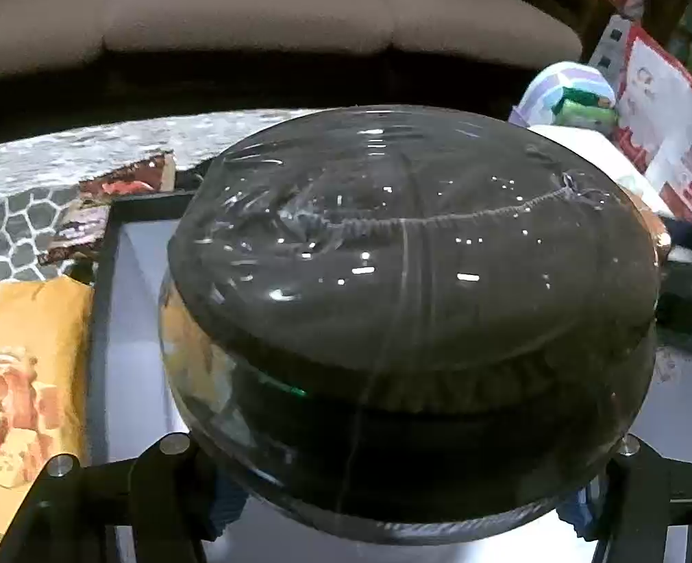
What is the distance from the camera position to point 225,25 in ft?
2.261

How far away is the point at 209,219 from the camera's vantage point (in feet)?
0.236

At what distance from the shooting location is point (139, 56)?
688mm

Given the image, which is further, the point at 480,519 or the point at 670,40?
the point at 670,40

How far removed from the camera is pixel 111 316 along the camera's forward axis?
139 millimetres

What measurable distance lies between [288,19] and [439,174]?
32.52 inches

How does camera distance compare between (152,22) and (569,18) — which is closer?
(152,22)

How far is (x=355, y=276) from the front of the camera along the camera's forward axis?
61mm

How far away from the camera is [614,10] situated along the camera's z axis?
3.948 feet

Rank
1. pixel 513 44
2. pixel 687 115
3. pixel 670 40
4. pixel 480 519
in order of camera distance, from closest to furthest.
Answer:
pixel 480 519 → pixel 687 115 → pixel 513 44 → pixel 670 40

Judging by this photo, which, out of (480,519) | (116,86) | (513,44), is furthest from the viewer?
(513,44)

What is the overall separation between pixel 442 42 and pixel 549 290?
982mm

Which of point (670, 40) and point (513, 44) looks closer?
point (513, 44)

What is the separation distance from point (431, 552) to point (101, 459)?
6.89 inches

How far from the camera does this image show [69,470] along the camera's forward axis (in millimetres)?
74

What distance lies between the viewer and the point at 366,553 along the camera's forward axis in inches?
7.54

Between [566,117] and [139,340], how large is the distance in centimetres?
38.9

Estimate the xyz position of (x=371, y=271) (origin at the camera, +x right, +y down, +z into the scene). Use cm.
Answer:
(0.4, -0.1, 6.1)

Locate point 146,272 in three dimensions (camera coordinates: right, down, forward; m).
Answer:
(-0.099, -0.003, 0.193)

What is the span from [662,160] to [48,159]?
56.6 centimetres

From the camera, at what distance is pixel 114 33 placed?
634mm

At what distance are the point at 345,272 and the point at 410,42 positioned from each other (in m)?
0.944

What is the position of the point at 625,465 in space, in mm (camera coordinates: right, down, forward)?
(56, 40, 68)
